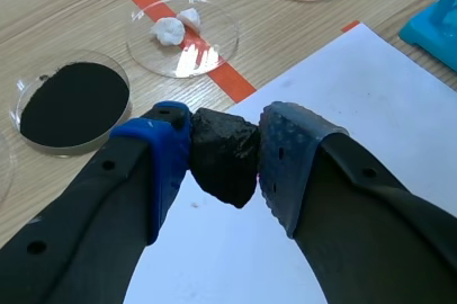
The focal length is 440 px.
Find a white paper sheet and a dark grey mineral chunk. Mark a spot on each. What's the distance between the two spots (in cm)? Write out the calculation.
White paper sheet: pixel (224, 298), depth ~ 25.3 cm
Dark grey mineral chunk: pixel (224, 141), depth ~ 13.9 cm
Difference in the image plane ~ 9.7 cm
Depth difference = 25.3 - 13.9 = 11.4 cm
Total distance = sqrt(difference in the image plane**2 + depth difference**2) = sqrt(9.7**2 + 11.4**2) = 15.0 cm
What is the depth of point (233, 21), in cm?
37.5
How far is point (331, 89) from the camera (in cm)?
33.2
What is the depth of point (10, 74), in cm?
35.3
